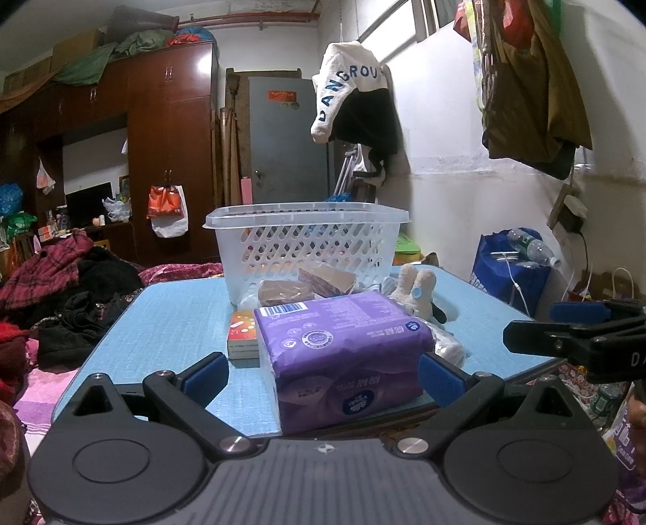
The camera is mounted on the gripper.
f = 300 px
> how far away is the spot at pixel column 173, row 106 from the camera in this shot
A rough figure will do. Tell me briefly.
1940 mm.
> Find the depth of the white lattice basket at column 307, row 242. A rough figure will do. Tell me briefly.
About 396 mm from the camera.
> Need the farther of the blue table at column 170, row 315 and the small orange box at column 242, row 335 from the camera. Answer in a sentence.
It's the blue table.
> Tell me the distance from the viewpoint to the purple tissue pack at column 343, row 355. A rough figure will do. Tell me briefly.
189 mm or so.
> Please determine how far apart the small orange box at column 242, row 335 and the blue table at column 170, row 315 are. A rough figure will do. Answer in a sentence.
The distance is about 161 mm.
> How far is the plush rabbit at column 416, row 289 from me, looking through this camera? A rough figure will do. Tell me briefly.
Depth: 314 mm.
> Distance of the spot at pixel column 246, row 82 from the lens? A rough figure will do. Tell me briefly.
Depth: 2339 mm.
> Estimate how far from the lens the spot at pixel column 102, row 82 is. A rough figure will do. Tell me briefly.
1635 mm or so.
